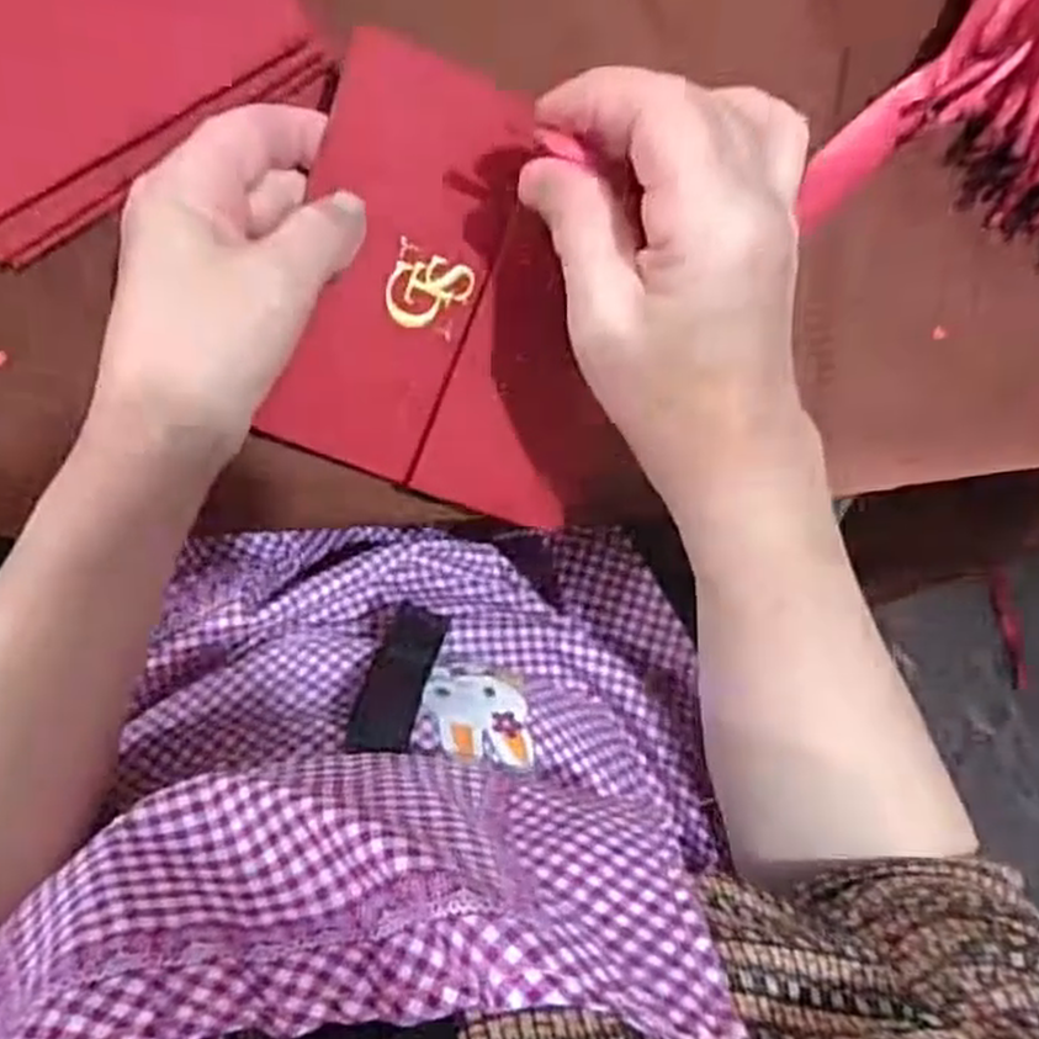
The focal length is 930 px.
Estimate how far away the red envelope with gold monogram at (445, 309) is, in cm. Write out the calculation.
Edges: (493, 82), (398, 486)
Physical size ≈ 15.1 cm
Size in the image = √((493 − 398)² + (486 − 82)²) = 415 px
Depth = focal length × physical size / size in the image = 930 × 15.1 / 415 = 33.8 cm
